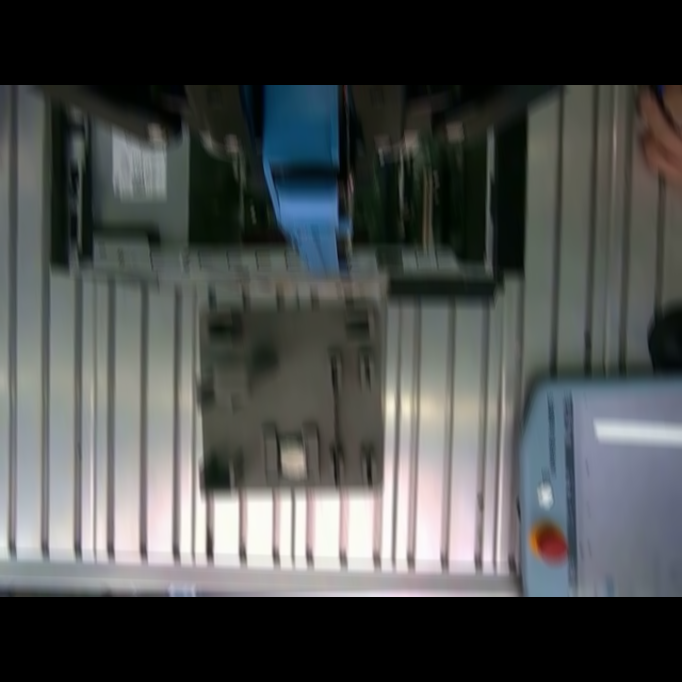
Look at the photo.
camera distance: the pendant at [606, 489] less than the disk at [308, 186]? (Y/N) N
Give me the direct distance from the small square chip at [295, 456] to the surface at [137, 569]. Roughly 24.3 cm.
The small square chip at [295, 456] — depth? 47.8 cm.
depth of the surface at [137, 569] The camera is 50.3 cm from the surface at [137, 569].
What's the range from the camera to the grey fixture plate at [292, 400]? It's roughly 48.6 cm from the lens.
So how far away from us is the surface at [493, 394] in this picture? I'd say 49.2 cm.
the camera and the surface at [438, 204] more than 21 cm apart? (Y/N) Y
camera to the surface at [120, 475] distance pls It's about 50.2 cm away.
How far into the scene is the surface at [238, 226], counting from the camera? About 47.4 cm from the camera.
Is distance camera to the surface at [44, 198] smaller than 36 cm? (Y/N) N
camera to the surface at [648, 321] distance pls It's 48.7 cm away.
